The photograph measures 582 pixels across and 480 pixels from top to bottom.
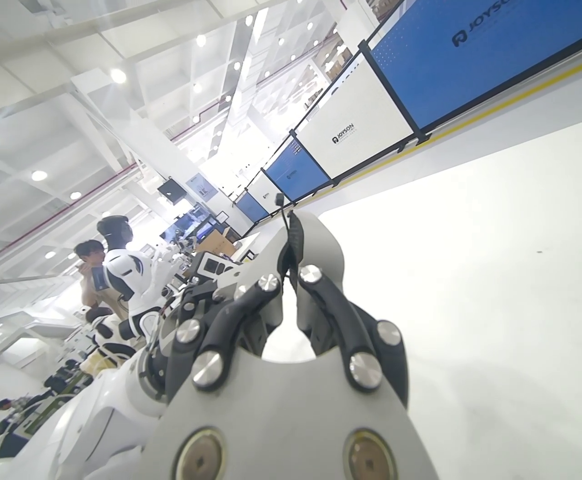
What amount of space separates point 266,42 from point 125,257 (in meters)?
6.236

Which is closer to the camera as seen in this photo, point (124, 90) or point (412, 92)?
point (412, 92)

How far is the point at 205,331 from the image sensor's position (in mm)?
75

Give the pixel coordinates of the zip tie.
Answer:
[278,199]

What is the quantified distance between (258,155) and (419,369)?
6584 mm

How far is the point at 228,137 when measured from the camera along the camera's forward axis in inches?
245.91

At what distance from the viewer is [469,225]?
0.276 metres

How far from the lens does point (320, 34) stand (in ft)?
19.292

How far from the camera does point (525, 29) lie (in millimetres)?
1318

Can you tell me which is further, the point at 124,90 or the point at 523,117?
the point at 124,90

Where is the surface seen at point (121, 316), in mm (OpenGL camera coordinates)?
(-1293, -654, -1502)

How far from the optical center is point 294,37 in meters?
5.732

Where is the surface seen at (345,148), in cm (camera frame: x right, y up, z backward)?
(67.1, 105.6, -270.5)

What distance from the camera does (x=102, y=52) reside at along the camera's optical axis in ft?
11.265

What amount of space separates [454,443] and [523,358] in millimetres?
82

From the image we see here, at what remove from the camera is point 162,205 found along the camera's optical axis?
547.8 cm

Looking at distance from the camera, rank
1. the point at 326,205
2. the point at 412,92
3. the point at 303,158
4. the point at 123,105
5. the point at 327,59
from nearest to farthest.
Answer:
the point at 412,92
the point at 326,205
the point at 303,158
the point at 123,105
the point at 327,59

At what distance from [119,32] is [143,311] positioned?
16.251 ft
